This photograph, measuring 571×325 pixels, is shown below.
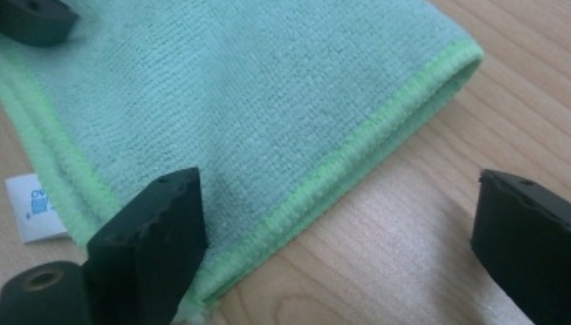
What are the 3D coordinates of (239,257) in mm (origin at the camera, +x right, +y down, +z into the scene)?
(-11, 23, 88)

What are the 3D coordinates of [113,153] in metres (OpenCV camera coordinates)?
(-0.046, -0.002, 0.099)

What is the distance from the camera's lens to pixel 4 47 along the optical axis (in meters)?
0.133

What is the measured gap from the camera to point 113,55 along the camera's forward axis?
0.403 feet

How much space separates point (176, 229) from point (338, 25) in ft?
0.222

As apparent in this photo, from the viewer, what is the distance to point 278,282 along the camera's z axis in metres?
0.103

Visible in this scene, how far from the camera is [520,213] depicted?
0.069 meters

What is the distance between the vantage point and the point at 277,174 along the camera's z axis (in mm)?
91

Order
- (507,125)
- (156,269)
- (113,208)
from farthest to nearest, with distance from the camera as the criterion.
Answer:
(507,125) > (113,208) > (156,269)

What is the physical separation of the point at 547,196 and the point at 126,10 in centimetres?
13.9

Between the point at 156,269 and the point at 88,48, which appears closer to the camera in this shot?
the point at 156,269

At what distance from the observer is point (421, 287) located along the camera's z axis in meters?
0.098

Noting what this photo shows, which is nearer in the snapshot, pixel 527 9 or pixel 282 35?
pixel 282 35

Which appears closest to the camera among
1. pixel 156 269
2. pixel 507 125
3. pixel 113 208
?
pixel 156 269

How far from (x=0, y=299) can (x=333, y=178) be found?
73 millimetres

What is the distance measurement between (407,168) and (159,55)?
0.083 metres

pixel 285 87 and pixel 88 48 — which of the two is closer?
pixel 285 87

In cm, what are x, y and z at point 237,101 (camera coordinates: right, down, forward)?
(-1.3, -1.6, 9.8)

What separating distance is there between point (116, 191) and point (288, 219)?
0.148ft

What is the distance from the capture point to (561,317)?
0.060m

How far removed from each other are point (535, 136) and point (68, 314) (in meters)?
0.131

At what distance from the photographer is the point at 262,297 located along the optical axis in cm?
10.1

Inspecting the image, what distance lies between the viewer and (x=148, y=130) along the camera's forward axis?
0.329 ft
